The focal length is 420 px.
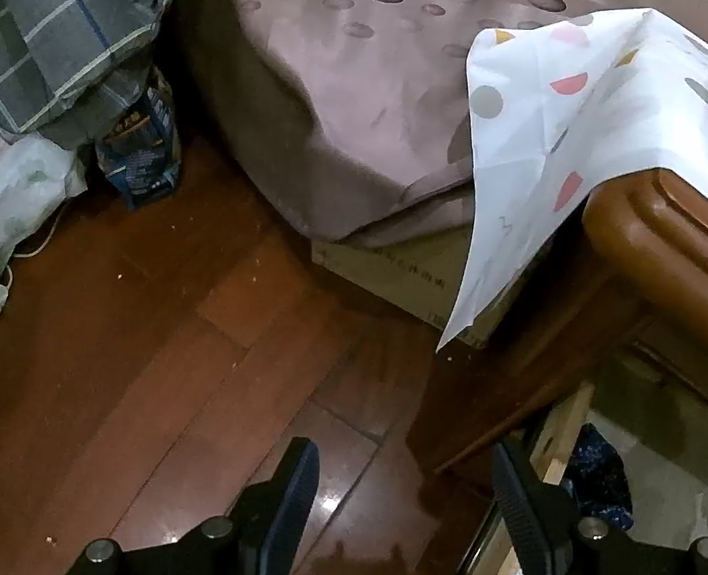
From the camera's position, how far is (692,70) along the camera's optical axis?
0.164 m

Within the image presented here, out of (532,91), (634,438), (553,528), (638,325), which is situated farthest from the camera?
(532,91)

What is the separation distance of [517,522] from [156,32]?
717mm

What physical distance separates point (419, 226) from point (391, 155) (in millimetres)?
85

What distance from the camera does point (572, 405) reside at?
0.707 feet

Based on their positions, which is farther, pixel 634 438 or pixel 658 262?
pixel 634 438

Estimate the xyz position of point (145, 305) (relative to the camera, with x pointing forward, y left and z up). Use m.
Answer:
(0.610, 0.335, -0.021)

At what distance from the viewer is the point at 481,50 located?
339 millimetres

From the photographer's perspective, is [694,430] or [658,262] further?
[694,430]

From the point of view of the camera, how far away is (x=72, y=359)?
552 millimetres

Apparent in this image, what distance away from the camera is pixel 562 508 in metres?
0.074

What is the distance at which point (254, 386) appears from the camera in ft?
1.798

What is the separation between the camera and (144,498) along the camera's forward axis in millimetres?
451

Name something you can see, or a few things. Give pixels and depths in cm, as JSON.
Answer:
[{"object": "wooden floor", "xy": [139, 341], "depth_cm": 57.5}]

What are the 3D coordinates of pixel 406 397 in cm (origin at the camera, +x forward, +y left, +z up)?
(54.9, -7.0, -14.8)

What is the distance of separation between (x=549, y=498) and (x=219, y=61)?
717 millimetres

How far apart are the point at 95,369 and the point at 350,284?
42.5 centimetres

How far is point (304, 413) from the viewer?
0.531m
